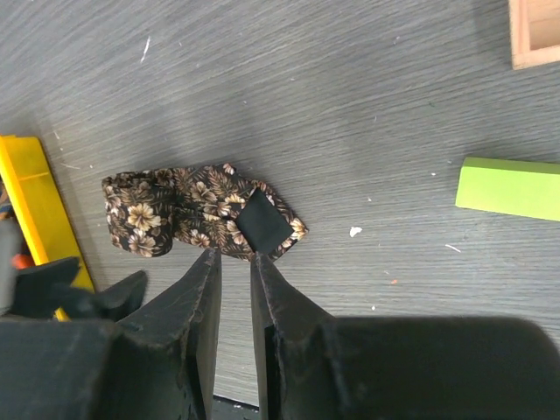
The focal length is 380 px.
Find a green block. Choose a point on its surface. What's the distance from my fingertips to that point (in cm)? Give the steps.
Where the fingertips would meet: pixel (234, 260), depth ≈ 14.9 cm
Green block: pixel (510, 187), depth ≈ 19.7 cm
Ahead = object depth − fingertip depth = 19.7 − 14.9 = 4.8 cm
Right of the fingertips ≈ 14.4 cm
Down from the fingertips ≈ -3.2 cm
Distance = √(ahead² + right² + down²) = √(4.8² + 14.4² + (-3.2)²) = 15.5 cm
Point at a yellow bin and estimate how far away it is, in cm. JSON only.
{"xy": [18, 155], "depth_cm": 44.5}
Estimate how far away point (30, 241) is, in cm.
43.7
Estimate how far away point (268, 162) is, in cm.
30.3
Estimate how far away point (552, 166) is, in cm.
19.6
